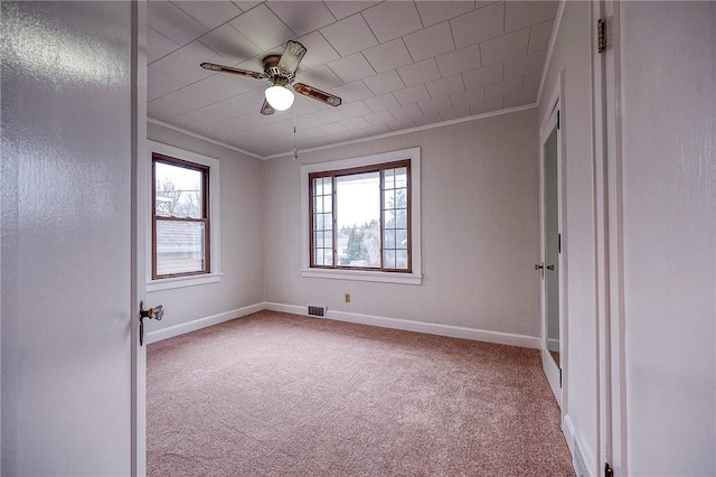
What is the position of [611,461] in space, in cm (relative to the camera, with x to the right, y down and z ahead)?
(89, 79, 107)

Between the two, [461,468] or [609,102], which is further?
[461,468]

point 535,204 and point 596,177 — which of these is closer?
point 596,177

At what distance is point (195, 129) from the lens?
3834mm

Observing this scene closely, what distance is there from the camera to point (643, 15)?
2.71ft

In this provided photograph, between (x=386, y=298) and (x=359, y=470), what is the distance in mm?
2550

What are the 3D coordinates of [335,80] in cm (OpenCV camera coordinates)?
(-20, -138, 266)

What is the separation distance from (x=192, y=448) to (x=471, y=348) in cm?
262

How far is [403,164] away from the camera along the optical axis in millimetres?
3961

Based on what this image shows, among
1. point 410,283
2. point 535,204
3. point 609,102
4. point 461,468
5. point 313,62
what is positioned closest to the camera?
point 609,102

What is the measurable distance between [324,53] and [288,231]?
9.84 ft

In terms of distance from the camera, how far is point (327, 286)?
452 centimetres

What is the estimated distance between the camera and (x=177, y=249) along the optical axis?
12.7ft

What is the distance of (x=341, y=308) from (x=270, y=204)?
6.77 feet

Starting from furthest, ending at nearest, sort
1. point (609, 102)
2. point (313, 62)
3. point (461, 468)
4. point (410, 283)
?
1. point (410, 283)
2. point (313, 62)
3. point (461, 468)
4. point (609, 102)

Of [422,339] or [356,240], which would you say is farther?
[356,240]

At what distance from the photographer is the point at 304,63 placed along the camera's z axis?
7.87 ft

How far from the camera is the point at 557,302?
101 inches

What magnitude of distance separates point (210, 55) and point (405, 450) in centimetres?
297

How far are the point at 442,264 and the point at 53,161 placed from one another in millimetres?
3510

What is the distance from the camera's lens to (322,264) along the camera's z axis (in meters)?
4.66

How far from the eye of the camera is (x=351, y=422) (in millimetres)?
1977

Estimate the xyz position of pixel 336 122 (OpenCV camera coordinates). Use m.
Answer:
(-0.26, -1.38, 3.63)
